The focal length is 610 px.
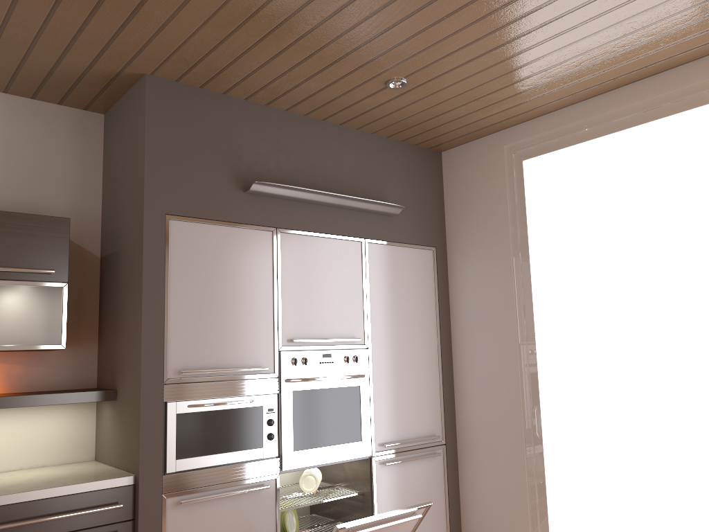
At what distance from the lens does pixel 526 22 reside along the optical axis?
250 centimetres

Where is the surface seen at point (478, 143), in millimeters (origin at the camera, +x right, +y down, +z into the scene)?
(778, -769, 3864)

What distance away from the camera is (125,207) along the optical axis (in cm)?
294

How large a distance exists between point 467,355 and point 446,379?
0.66 ft

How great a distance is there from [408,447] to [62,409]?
1.86 m

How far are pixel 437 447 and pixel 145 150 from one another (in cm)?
238

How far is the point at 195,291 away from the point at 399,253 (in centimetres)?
136

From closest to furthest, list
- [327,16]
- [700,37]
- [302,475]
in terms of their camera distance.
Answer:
[327,16] < [700,37] < [302,475]

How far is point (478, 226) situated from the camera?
3.81 metres

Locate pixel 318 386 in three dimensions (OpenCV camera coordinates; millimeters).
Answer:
(-187, 630, 3223)

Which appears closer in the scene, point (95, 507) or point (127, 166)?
point (95, 507)

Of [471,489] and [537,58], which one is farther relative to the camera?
[471,489]

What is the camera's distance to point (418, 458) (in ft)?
11.7

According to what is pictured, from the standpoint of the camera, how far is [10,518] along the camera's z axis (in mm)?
2308

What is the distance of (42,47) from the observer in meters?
2.57

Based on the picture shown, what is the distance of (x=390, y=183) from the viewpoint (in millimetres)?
3753

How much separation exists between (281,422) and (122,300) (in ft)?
3.17

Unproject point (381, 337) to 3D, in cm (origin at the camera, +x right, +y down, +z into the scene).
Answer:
(15, 41, 356)

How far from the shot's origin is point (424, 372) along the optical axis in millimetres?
3745

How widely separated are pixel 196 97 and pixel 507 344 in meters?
2.18

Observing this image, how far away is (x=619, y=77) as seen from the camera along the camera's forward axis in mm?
3035

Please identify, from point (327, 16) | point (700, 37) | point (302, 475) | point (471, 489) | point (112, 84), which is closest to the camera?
point (327, 16)

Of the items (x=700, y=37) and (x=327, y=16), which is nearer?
(x=327, y=16)
